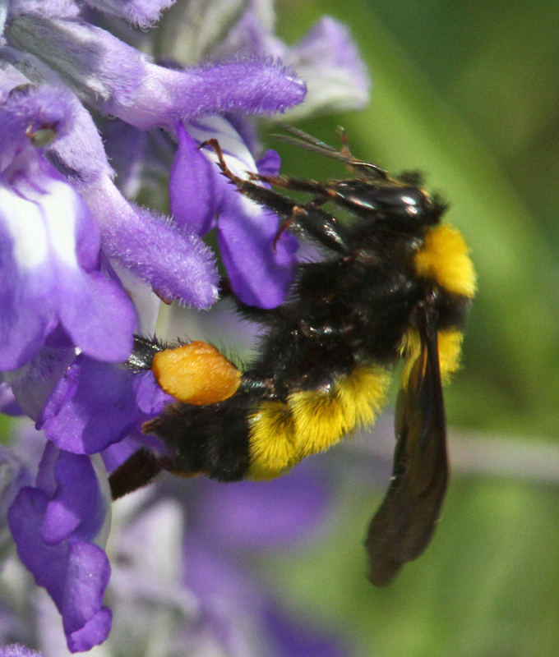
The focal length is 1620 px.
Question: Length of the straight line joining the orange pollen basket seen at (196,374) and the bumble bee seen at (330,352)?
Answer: 0.3 inches

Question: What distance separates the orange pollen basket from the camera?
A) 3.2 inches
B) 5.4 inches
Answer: A

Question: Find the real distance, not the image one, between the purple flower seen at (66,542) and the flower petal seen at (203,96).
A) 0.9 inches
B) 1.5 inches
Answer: A

